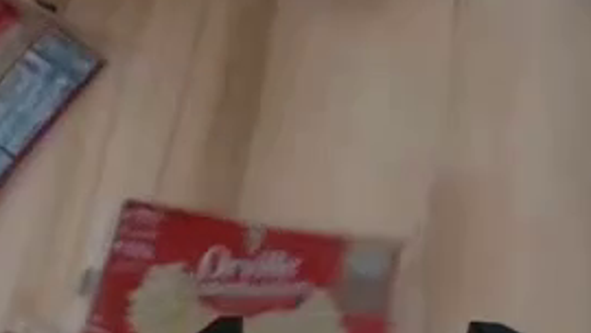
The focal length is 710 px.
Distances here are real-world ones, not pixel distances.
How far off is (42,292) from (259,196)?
0.14 metres

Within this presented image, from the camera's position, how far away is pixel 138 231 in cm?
40.2

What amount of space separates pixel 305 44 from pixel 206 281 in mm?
168

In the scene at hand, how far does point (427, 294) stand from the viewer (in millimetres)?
388

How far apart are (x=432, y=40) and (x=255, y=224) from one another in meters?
0.17

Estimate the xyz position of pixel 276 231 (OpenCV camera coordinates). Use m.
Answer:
(-0.011, 0.037, 0.400)

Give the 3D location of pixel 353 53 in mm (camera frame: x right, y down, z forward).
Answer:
(37, -71, 459)

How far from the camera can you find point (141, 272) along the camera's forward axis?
0.39 metres

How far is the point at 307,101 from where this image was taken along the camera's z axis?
445 millimetres

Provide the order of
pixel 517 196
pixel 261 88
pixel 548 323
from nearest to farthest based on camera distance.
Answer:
pixel 548 323 < pixel 517 196 < pixel 261 88

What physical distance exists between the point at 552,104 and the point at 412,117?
0.09 metres

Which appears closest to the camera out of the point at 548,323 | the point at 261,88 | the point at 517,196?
the point at 548,323

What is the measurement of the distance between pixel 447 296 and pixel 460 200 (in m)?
0.06

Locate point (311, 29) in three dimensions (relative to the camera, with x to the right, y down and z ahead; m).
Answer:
(0.011, -0.087, 0.468)

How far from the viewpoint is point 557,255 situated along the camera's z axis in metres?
0.39

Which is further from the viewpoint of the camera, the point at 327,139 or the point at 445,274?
the point at 327,139

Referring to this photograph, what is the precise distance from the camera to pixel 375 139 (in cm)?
43.1

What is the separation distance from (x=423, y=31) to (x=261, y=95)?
0.11 meters

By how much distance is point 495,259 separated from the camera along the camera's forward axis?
1.295 ft

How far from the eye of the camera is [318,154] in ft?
1.41

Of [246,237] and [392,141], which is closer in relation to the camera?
[246,237]

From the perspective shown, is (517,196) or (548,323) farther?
(517,196)

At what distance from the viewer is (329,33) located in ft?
1.53
